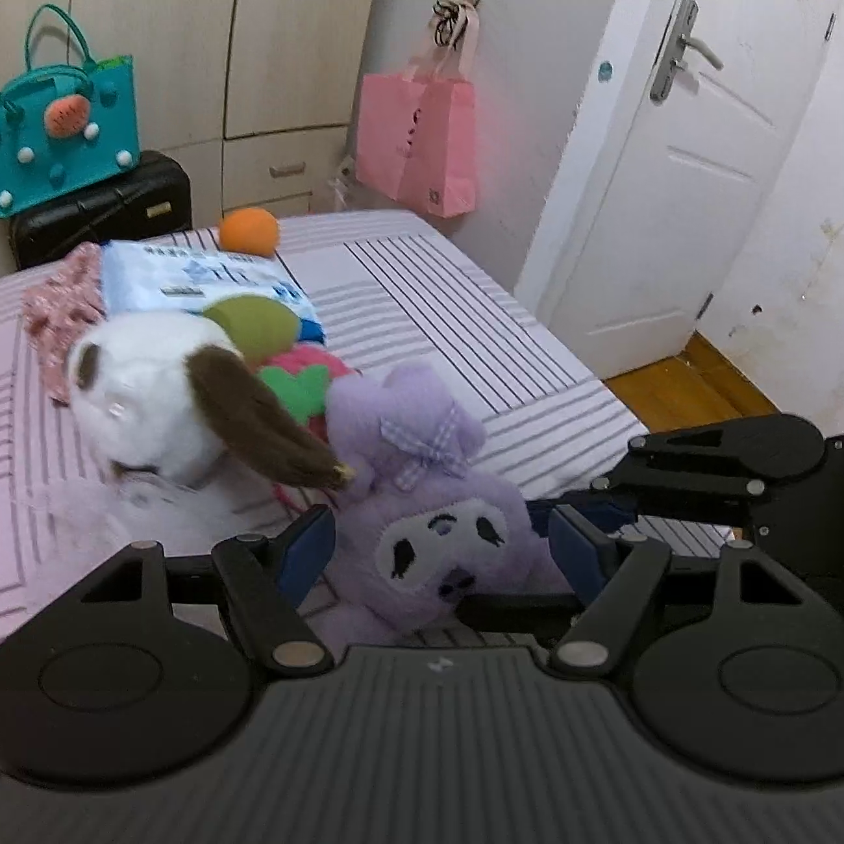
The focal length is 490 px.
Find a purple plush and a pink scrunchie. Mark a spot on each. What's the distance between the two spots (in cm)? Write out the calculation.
Purple plush: pixel (430, 532), depth ≈ 15.8 cm
Pink scrunchie: pixel (58, 309), depth ≈ 17.8 cm
Difference in the image plane ≈ 20.0 cm
Depth difference = 17.8 - 15.8 = 2.0 cm
Total distance = sqrt(difference in the image plane^2 + depth difference^2) = sqrt(20.0^2 + 2.0^2) = 20.1 cm
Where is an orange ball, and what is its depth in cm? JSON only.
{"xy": [245, 230], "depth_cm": 29.9}
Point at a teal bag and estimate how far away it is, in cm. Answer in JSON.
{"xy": [69, 147], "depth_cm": 53.4}
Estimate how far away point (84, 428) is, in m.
0.141
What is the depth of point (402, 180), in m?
0.908
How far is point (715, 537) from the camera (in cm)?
23.4
